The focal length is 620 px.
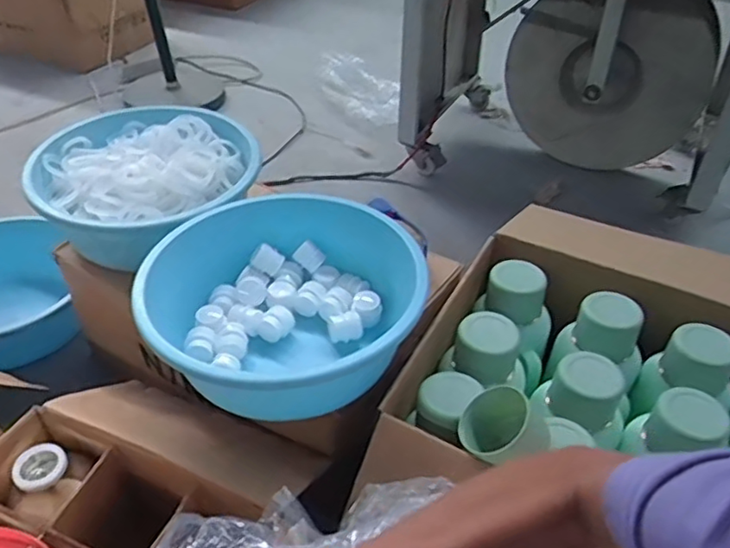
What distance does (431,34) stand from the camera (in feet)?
4.558

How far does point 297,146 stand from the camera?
1.824 m

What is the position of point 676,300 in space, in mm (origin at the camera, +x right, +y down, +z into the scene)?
(448, 38, 891)

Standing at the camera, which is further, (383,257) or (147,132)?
(147,132)

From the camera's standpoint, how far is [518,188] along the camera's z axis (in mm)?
1684

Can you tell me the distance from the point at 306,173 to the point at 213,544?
1.315m

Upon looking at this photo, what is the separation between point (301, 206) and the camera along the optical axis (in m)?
0.923

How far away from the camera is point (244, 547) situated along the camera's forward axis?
1.970 ft

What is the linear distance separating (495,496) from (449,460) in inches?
12.19

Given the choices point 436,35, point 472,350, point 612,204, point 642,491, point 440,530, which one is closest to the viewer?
point 642,491

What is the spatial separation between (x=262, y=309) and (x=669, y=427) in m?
0.551

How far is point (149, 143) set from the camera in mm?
1054

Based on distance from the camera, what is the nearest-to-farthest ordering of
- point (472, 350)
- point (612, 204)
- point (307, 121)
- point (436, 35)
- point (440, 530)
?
point (440, 530)
point (472, 350)
point (436, 35)
point (612, 204)
point (307, 121)

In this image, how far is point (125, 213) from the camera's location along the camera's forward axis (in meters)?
0.927

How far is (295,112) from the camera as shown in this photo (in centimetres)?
201.4

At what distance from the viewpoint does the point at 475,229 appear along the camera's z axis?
1626 millimetres

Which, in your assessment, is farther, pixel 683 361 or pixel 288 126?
pixel 288 126

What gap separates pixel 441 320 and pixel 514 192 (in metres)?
0.885

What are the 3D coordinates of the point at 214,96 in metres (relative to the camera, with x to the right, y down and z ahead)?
(-0.493, -0.583, 2.034)

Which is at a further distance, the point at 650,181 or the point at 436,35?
the point at 650,181

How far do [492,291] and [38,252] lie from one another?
92.6 centimetres

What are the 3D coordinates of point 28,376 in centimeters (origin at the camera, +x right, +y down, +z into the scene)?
(-59.4, 18.1, 109.6)

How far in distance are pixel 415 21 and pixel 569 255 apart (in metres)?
0.721
